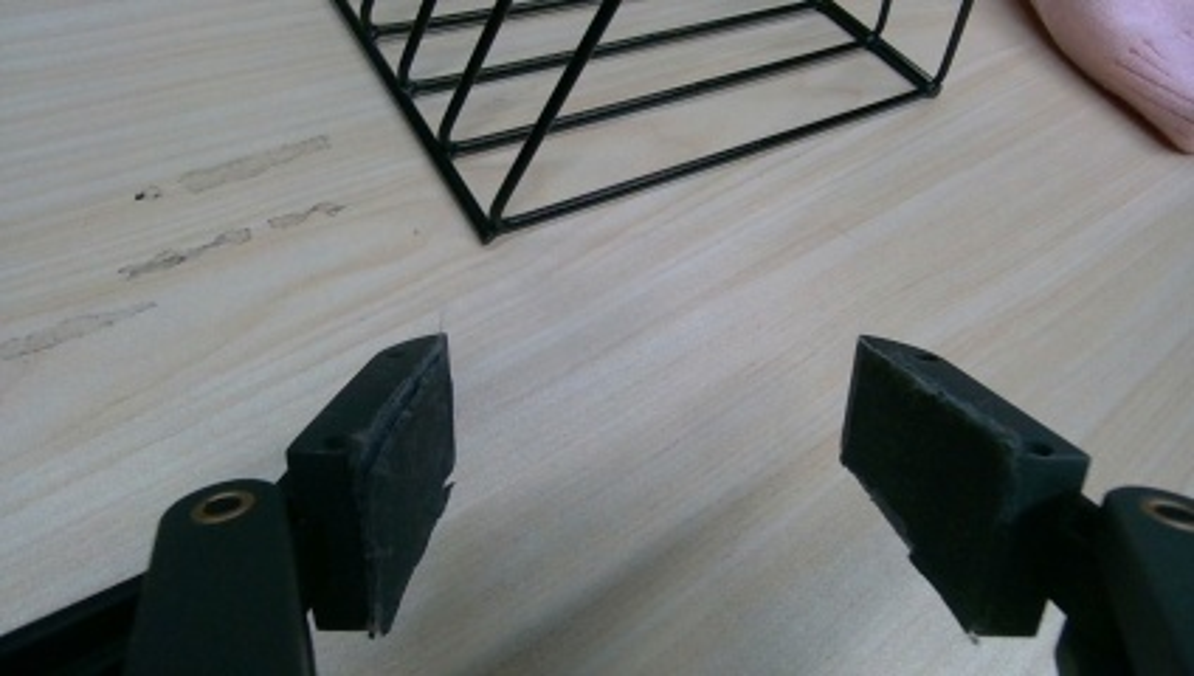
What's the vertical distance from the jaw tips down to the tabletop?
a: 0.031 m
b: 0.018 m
a
